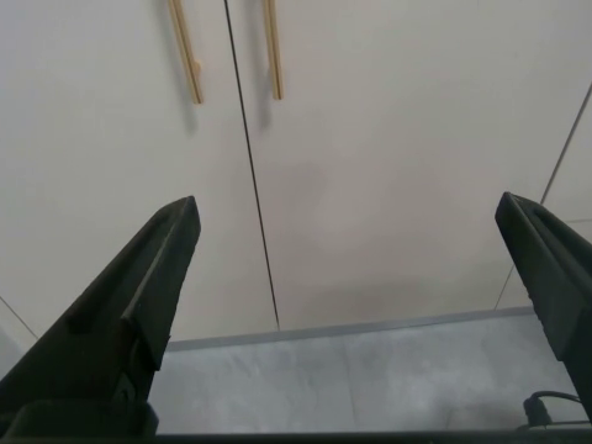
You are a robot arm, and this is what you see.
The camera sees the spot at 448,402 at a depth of 70.7 cm.
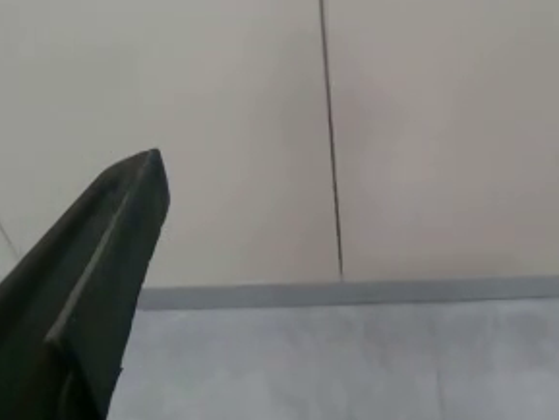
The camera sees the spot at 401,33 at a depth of 55.1 cm.
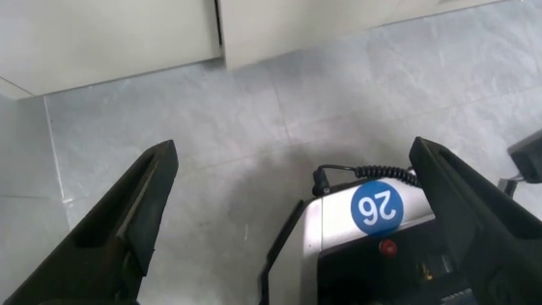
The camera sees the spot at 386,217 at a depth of 55.5 cm.
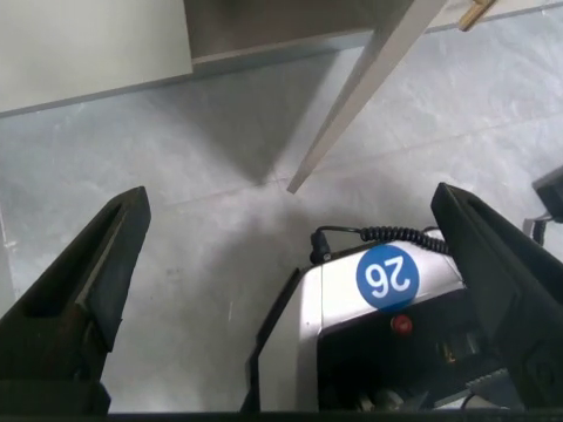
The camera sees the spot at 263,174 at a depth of 82.0 cm.
